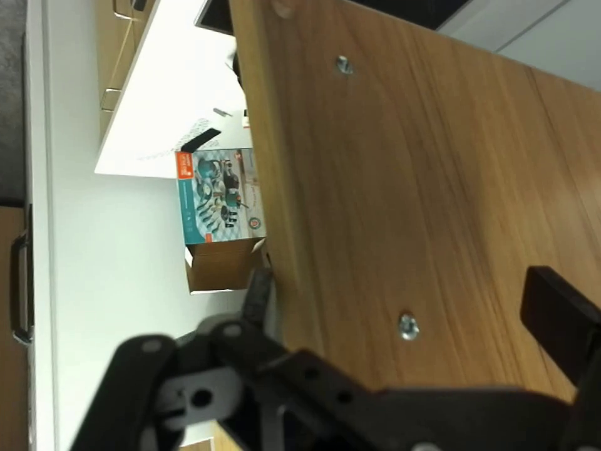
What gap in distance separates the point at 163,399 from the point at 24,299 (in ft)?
5.951

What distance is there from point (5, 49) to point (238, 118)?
1.662m

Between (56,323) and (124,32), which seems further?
(56,323)

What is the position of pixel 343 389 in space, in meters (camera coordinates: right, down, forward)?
(0.008, 0.031, 0.087)

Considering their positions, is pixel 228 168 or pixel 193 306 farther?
pixel 193 306

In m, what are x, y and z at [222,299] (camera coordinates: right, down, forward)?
(-0.260, 0.248, 1.539)

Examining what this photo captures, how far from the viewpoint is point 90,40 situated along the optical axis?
167.0 cm

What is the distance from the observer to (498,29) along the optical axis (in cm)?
98.1

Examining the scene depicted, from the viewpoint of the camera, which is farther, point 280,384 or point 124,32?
point 124,32

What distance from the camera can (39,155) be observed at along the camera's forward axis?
1.442 meters

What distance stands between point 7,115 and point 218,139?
203.8 cm

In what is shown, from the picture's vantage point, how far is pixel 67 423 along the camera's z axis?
1238 mm

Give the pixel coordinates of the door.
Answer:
[437, 187]

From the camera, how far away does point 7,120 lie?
275.0 centimetres

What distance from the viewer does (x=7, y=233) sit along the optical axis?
140.39 inches

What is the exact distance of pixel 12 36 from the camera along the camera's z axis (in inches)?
84.07

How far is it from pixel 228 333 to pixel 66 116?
1.637 meters

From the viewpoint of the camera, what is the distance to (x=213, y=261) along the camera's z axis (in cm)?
131.6
